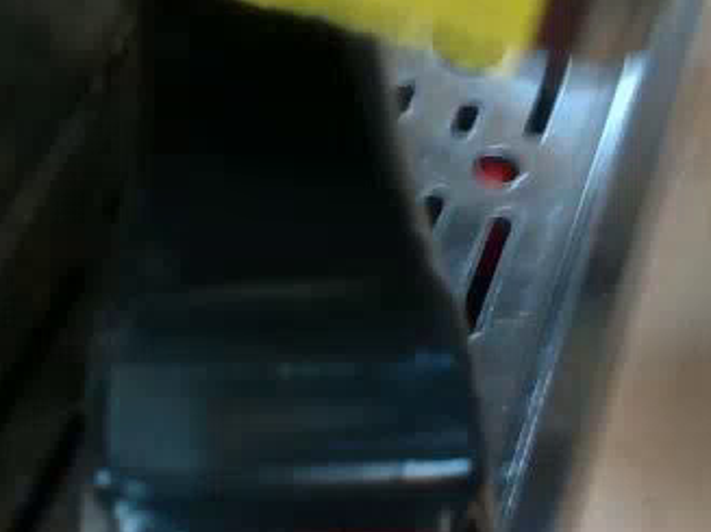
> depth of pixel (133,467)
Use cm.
8.2 centimeters
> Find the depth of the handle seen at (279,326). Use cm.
8.8 centimeters
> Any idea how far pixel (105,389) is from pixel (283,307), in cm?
1.3 centimeters
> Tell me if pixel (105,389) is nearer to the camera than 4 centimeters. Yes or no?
No
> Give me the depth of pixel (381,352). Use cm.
8.8 centimeters
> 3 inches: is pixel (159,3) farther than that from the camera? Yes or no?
Yes
